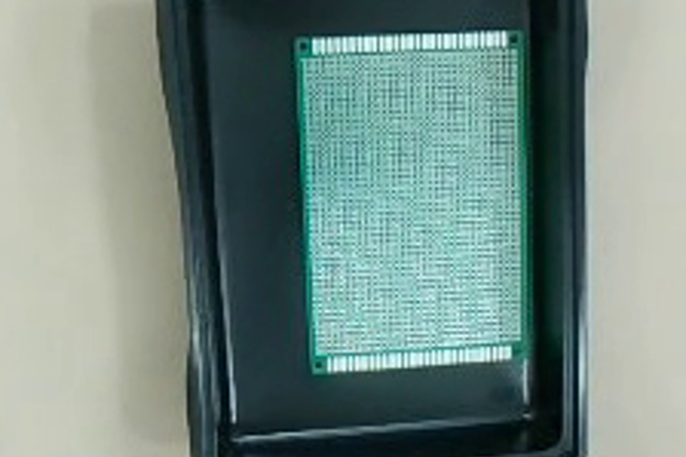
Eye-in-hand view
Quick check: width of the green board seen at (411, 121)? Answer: 8.0 centimeters
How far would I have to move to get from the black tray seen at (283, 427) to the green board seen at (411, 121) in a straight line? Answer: 12.0 centimeters
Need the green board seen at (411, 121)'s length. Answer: 12.0 centimeters
